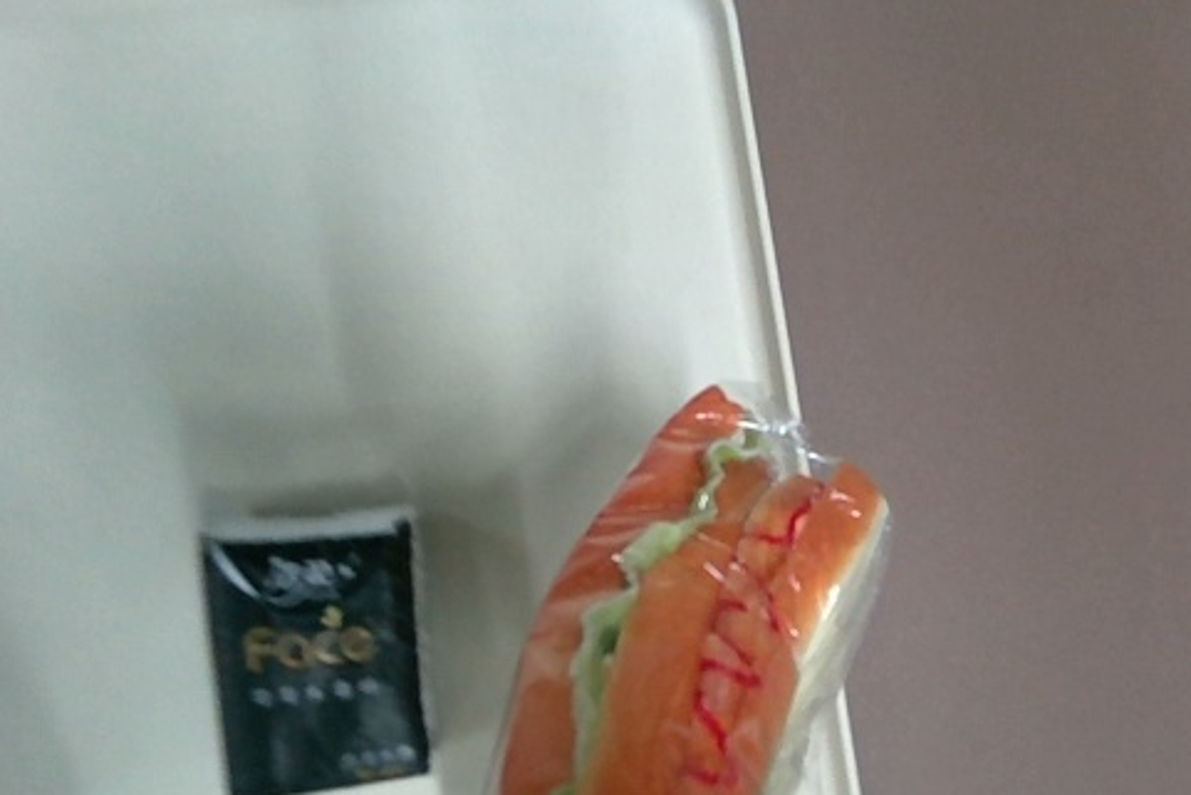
[request] i wonder if the black packet located at [308, 593] is wider than 10 cm
[reply] Nope.
[request] How long would the black packet located at [308, 593] be if I held it up to a ruler? [cm] Number only.
[reply] 7
[request] please estimate depth for the black packet located at [308, 593]
[cm] Number only.
[reply] 25
[request] how far away is the tray located at [365, 209] from the camera in this shot
[cm] Number only.
[reply] 28
